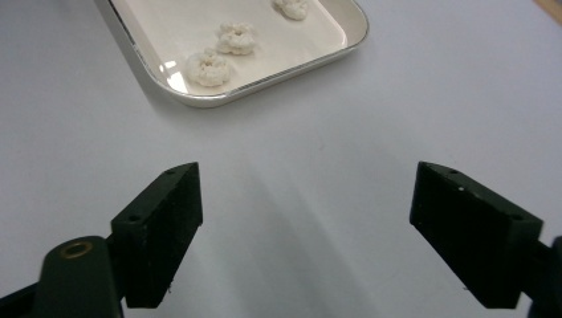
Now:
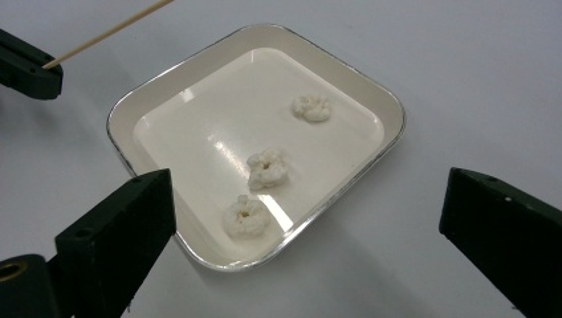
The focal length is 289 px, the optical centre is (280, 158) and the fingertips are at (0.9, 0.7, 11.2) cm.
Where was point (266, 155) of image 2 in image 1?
[240, 25]
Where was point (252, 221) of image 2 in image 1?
[214, 70]
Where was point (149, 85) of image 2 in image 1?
out of view
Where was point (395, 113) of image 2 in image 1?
[360, 29]
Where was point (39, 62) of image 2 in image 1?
out of view
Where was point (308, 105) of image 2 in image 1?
[288, 0]
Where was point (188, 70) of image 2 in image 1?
out of view
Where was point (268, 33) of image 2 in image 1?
out of view
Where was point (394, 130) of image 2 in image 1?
[355, 41]
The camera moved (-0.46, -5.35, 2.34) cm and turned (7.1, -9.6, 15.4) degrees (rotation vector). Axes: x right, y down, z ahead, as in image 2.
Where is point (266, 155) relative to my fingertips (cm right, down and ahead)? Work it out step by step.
Same point in image 1: (240, 25)
Lens distortion: small
Without the rotation = (240, 25) rotated by (-7.1, 9.6, -15.4) degrees = (262, 76)
Disparity in y = 76 - 155 = -79 px
Pixels from centre = 76 - 158 = -82 px
Depth = (focal length * move down - pixels from centre * move ahead) / disparity = (289 * (-5.35) - (-82) * 2.34) / (-79) = (-1546.15 - (-191.88)) / (-79) = -1354.27 / (-79) = 17.1 cm
Right of the camera = (x - centre x) * depth / focal length = (266 - 280) * 17.1 / 289 = -0.8 cm
Down from the camera = (y - centre y) * depth / focal length = (155 - 158) * 17.1 / 289 = -0.2 cm
Offset = (right, down, depth) - fingertips = (-0.8, -0.2, 17.1) - (0.9, 0.7, 11.2) = (-1.7, -0.9, 5.9) cm
Is that point where the fingertips would close? no
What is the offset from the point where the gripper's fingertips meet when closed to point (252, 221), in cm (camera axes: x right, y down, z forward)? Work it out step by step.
Same point in image 1: (214, 70)
Lens distortion: small
Without the rotation = (214, 70) rotated by (-7.1, 9.6, -15.4) degrees = (249, 123)
Disparity in y = 123 - 221 = -98 px
Pixels from centre = 123 - 158 = -35 px
Depth = (focal length * move down - pixels from centre * move ahead) / disparity = (289 * (-5.35) - (-35) * 2.34) / (-98) = (-1546.15 - (-81.9)) / (-98) = -1464.25 / (-98) = 14.9 cm
Right of the camera = (x - centre x) * depth / focal length = (252 - 280) * 14.9 / 289 = -1.4 cm
Down from the camera = (y - centre y) * depth / focal length = (221 - 158) * 14.9 / 289 = 3.2 cm
Offset = (right, down, depth) - fingertips = (-1.4, 3.2, 14.9) - (0.9, 0.7, 11.2) = (-2.3, 2.5, 3.7) cm
Is that point where the fingertips would close? no
